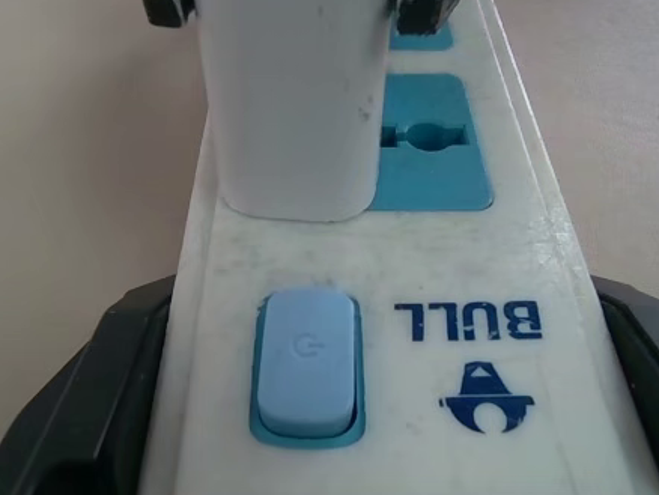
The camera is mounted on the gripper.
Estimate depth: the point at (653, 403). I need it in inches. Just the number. 2.7
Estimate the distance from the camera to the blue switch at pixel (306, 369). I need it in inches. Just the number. 2.7
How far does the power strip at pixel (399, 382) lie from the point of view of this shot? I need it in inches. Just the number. 2.8
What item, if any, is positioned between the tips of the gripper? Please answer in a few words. A white plug-in block
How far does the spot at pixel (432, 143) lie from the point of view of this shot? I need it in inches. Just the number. 4.1
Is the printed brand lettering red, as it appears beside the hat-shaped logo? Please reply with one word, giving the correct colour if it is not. Blue
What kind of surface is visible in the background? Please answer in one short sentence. The background is a plain, beige-grey surface.
